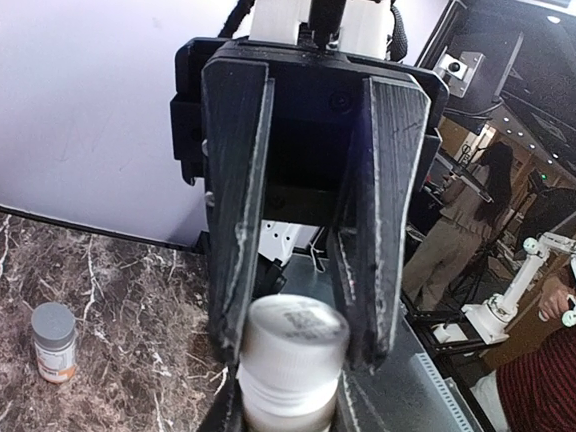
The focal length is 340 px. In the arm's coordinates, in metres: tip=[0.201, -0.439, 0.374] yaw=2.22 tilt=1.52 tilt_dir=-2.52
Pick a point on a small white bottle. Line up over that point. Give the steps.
Small white bottle: pixel (296, 337)
Going straight down, the gripper lands at: (290, 391)
Offset right in the image ~ -0.013 m
Offset up in the image ~ -0.008 m, after correcting for the viewing angle (in raw pixels, the point is above the landing spot)
Image right, in the arm's axes = (cos(yaw), sin(yaw)) = (cos(2.22), sin(2.22)) = (-0.605, 0.797)
Image up, in the arm's axes = (-sin(yaw), cos(yaw)) = (-0.797, -0.605)
Move = offset right * image right + offset up * image up = -0.013 * (-0.605, 0.797) + (-0.008) * (-0.797, -0.605) = (0.014, -0.006) m
Goal = tip + move = (0.201, -0.439) + (0.014, -0.006) = (0.215, -0.445) m
Distance to move = sqrt(0.014**2 + (-0.006)**2) = 0.015 m
Lined up before moving (within 0.02 m)? 0.015 < 0.02, so yes
